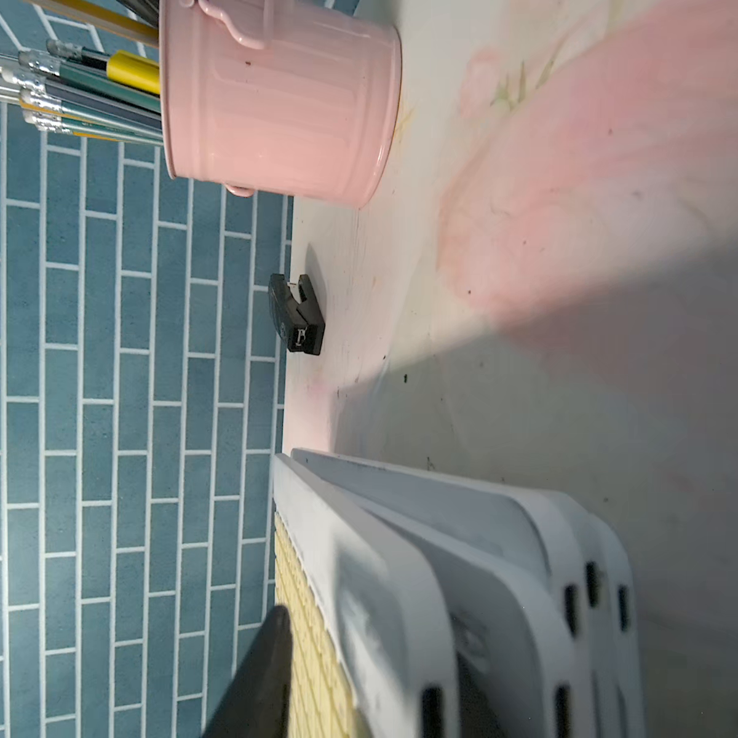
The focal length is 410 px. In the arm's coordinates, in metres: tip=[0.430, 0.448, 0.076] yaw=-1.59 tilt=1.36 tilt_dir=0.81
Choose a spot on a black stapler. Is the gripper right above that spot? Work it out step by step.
Black stapler: at (297, 312)
Going straight down, the gripper lands at: (542, 603)
Offset right in the image ≈ -0.226 m
Offset up in the image ≈ 0.169 m
Image right, in the arm's axes = (cos(yaw), sin(yaw)) = (cos(-1.59), sin(-1.59)) = (-0.019, -1.000)
Image up, in the arm's axes = (-sin(yaw), cos(yaw)) = (1.000, -0.019)
Move = offset right × image right + offset up × image up = -0.226 × (-0.019, -1.000) + 0.169 × (1.000, -0.019) = (0.173, 0.223) m
Goal = tip + move = (0.430, 0.448) + (0.173, 0.223) = (0.603, 0.671) m
Distance to move = √(0.173² + 0.223²) = 0.282 m
Lined up (within 0.02 m)? 0.282 ≥ 0.02, so no
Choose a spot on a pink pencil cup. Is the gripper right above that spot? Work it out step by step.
Pink pencil cup: at (285, 109)
Going straight down, the gripper lands at: (542, 603)
Offset right in the image ≈ -0.065 m
Offset up in the image ≈ 0.197 m
Image right, in the arm's axes = (cos(yaw), sin(yaw)) = (cos(-1.59), sin(-1.59)) = (-0.019, -1.000)
Image up, in the arm's axes = (-sin(yaw), cos(yaw)) = (1.000, -0.019)
Move = offset right × image right + offset up × image up = -0.065 × (-0.019, -1.000) + 0.197 × (1.000, -0.019) = (0.198, 0.061) m
Goal = tip + move = (0.430, 0.448) + (0.198, 0.061) = (0.628, 0.509) m
Distance to move = √(0.198² + 0.061²) = 0.207 m
Lined up (within 0.02 m)? 0.207 ≥ 0.02, so no
